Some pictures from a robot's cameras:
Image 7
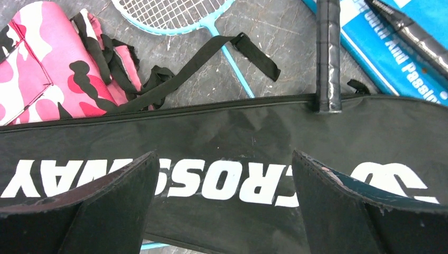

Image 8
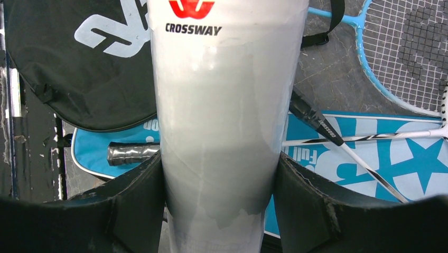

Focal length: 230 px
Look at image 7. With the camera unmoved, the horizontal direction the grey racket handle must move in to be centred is left.
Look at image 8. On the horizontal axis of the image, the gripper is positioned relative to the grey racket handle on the right.
